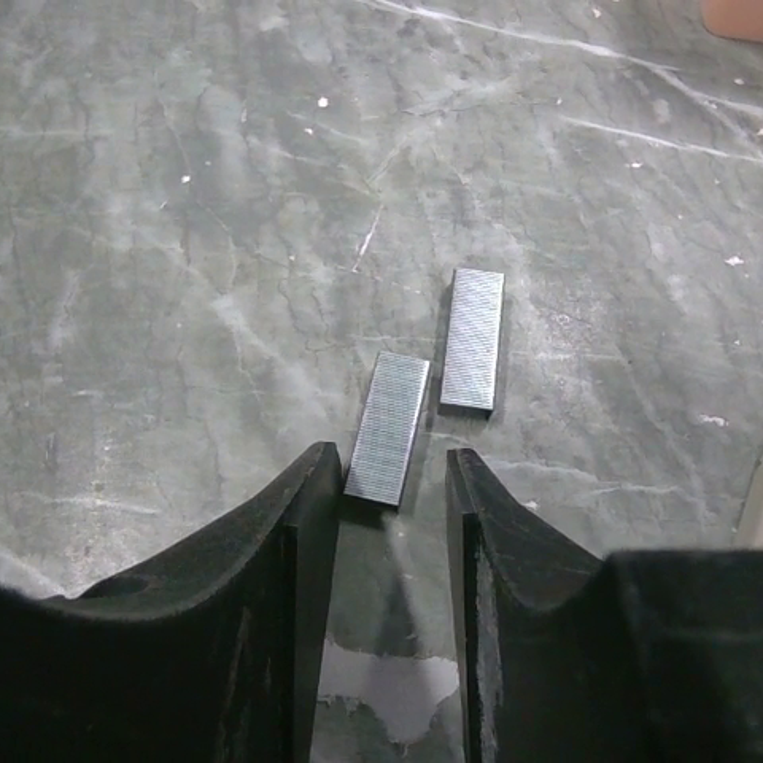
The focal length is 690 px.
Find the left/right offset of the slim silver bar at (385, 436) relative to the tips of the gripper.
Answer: 2 millimeters left, roughly.
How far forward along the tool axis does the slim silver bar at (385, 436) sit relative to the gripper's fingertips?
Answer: The slim silver bar at (385, 436): 8 millimeters.
